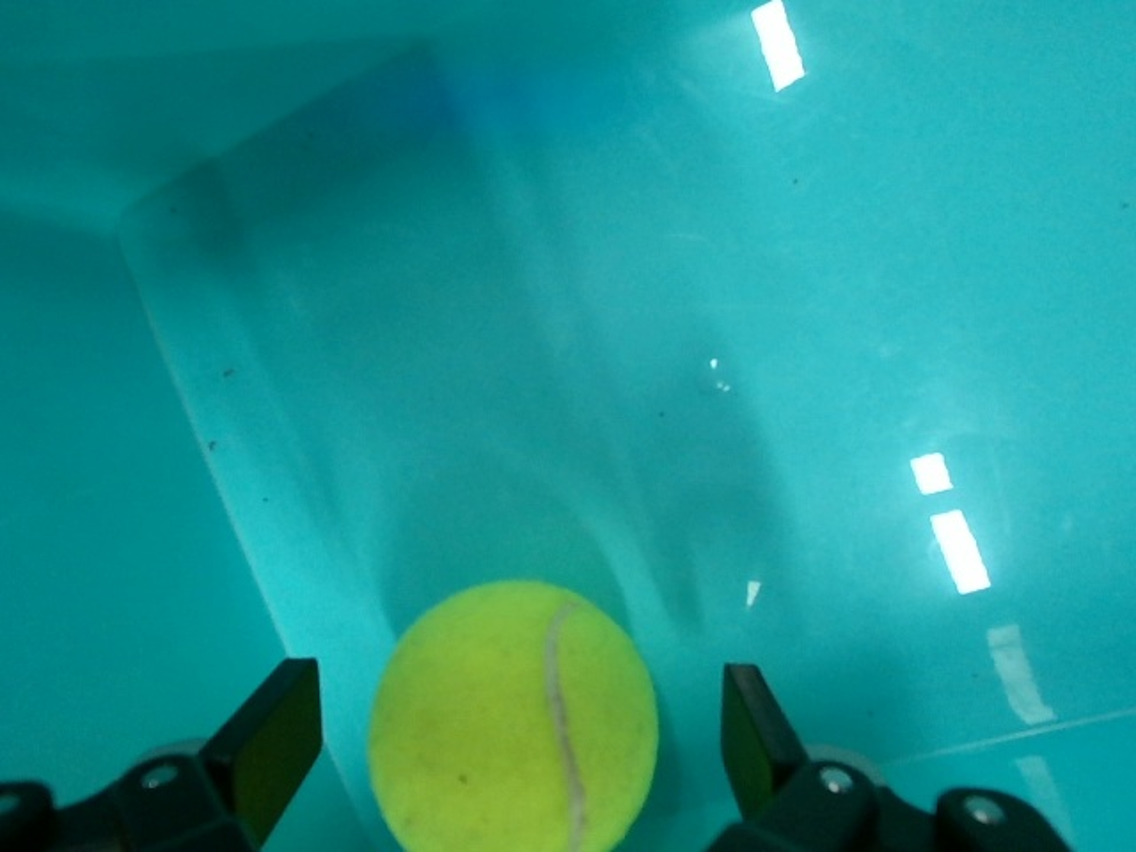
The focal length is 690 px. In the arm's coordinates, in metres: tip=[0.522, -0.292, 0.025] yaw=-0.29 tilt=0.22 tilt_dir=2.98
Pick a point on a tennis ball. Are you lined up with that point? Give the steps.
Tennis ball: at (515, 719)
Going straight down, the gripper lands at: (527, 678)
Offset right in the picture ≈ 0.004 m
Offset up in the picture ≈ 0.004 m
Picture right, in the arm's axes = (cos(yaw), sin(yaw)) = (cos(-0.29), sin(-0.29)) = (0.958, -0.286)
Picture up, in the arm's axes = (-sin(yaw), cos(yaw)) = (0.286, 0.958)
Move = offset right · picture right + offset up · picture up = 0.004 · (0.958, -0.286) + 0.004 · (0.286, 0.958) = (0.005, 0.003) m
Goal = tip + move = (0.522, -0.292) + (0.005, 0.003) = (0.527, -0.289) m
Distance to move = √(0.005² + 0.003²) = 0.006 m
Lined up (within 0.02 m)? 0.006 < 0.02, so yes
